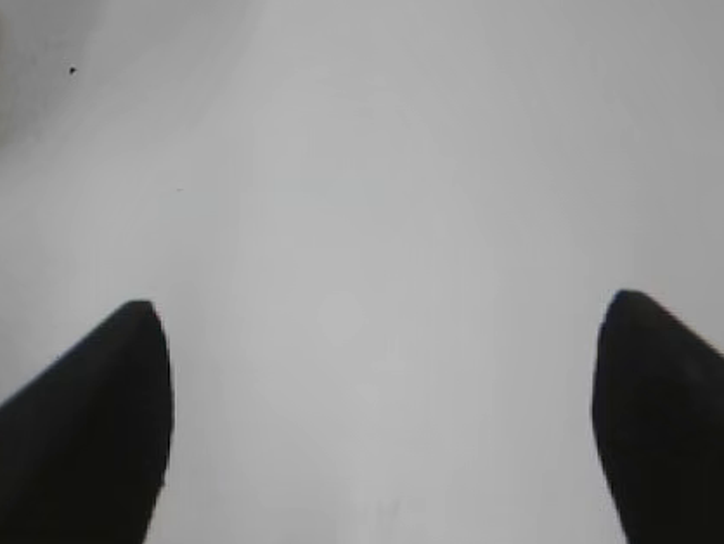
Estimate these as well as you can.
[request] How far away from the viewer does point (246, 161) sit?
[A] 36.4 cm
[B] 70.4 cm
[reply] A
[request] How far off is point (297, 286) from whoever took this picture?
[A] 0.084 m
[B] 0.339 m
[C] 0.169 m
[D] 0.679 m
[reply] B
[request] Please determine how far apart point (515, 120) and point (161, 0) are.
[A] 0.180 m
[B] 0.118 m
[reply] A
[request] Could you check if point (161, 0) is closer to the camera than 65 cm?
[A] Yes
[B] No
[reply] A
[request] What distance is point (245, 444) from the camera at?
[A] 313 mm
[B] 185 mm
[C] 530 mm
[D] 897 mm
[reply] A
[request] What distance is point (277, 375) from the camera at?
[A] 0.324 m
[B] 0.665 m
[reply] A
